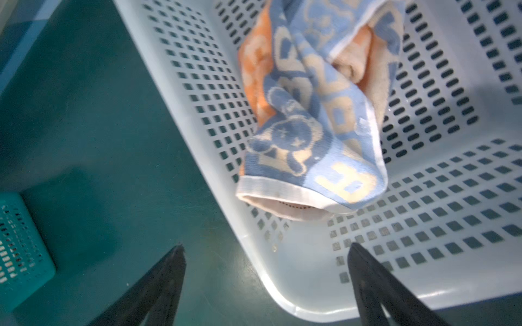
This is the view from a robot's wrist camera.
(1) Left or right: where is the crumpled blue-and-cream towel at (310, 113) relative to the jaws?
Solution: Right.
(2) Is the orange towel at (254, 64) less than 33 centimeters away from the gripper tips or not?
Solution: Yes.
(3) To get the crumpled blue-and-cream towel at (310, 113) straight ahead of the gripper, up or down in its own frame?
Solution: Up.
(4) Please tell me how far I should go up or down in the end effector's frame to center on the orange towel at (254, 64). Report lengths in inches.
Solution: Up by 3.1 inches.
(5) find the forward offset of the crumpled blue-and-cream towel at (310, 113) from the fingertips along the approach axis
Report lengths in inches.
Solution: About 3.3 inches.
